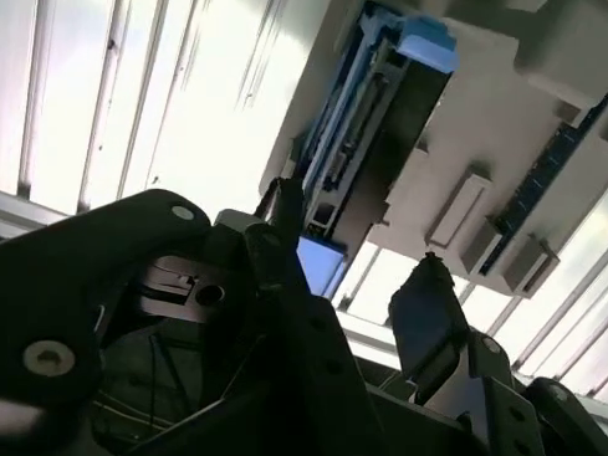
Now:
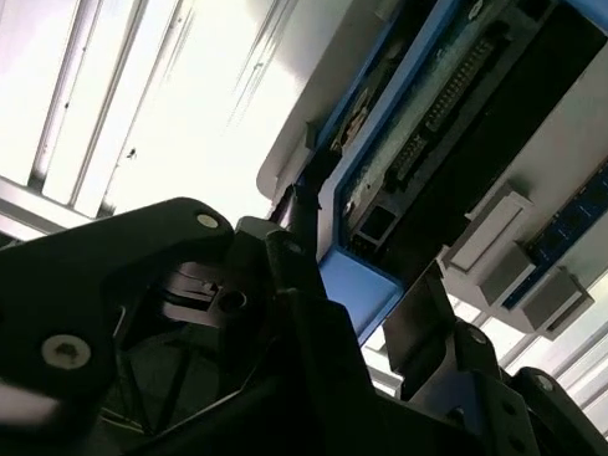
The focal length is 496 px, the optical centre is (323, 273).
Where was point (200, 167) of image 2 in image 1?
[212, 184]
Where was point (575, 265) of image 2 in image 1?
[543, 231]
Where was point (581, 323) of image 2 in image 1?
[558, 279]
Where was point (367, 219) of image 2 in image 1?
[316, 210]
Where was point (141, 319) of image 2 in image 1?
on the gripper
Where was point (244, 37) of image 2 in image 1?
[234, 77]
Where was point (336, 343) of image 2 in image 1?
on the gripper
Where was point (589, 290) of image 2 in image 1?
[560, 251]
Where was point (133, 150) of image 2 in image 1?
[157, 177]
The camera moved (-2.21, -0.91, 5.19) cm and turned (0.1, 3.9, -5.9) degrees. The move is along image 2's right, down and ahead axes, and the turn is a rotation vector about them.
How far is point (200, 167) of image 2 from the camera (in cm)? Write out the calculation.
In image 1: (212, 184)
Lens distortion: small
With the camera's turn undone = (212, 184) rotated by (-0.1, -3.9, 5.9) degrees = (186, 170)
Disparity in x = 186 − 200 = -14 px
Pixels from centre = 186 − 323 = -137 px
Depth = (focal length × move right − pixels from centre × move ahead) / disparity = (496 × (-2.21) − (-137) × 5.19) / (-14) = (-1096.16 − (-711.03)) / (-14) = -385.13 / (-14) = 27.5 cm
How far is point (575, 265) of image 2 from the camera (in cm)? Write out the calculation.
In image 1: (543, 231)
Lens distortion: small
With the camera's turn undone = (543, 231) rotated by (-0.1, -3.9, 5.9) degrees = (507, 254)
Disparity in x = 507 − 575 = -68 px
Pixels from centre = 507 − 323 = 184 px
Depth = (focal length × move right − pixels from centre × move ahead) / disparity = (496 × (-2.21) − 184 × 5.19) / (-68) = (-1096.16 − 954.96) / (-68) = -2051.12 / (-68) = 30.2 cm
